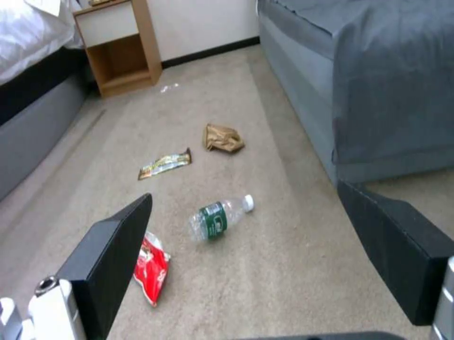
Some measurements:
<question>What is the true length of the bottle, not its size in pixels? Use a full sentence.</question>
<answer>The longest measurement of the bottle is around 0.179 m.</answer>
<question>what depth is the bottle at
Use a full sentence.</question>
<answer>From where the picture was taken, the bottle is about 0.566 m away.</answer>
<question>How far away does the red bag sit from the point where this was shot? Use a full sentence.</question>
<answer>The depth of the red bag is 0.524 m.</answer>
